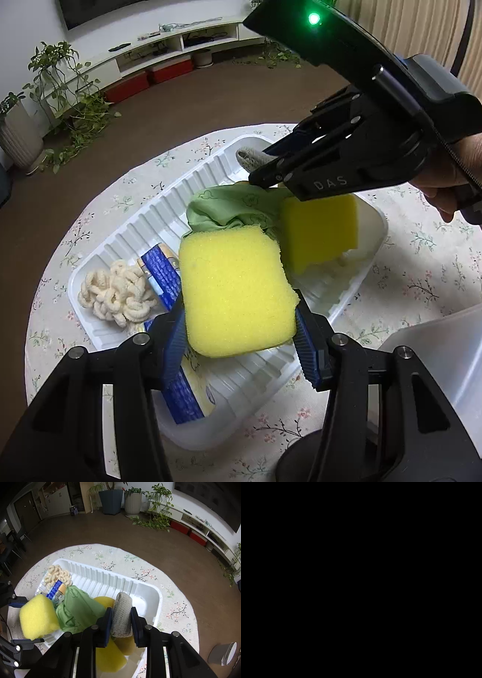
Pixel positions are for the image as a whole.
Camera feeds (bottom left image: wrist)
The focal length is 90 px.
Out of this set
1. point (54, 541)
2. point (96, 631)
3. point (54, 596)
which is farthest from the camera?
point (54, 541)

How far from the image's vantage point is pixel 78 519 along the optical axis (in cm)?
138.8

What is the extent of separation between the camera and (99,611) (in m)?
0.12

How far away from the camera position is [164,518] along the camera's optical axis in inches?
36.61

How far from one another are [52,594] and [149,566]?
220mm

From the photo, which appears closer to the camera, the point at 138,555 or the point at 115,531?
the point at 138,555

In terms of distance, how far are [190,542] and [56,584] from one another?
1.63 m

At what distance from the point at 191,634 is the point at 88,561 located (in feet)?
1.03

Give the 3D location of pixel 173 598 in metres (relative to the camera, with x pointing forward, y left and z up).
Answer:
(0.182, -0.120, -0.025)

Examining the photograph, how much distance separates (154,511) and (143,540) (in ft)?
1.92

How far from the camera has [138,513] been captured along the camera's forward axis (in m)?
1.26

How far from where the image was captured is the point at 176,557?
852mm

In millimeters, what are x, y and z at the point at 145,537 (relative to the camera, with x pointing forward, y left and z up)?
(996, -304, 617)

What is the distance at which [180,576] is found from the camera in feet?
2.45

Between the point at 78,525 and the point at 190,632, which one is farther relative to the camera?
the point at 78,525

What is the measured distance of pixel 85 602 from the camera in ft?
0.38

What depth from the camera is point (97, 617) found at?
0.12 metres
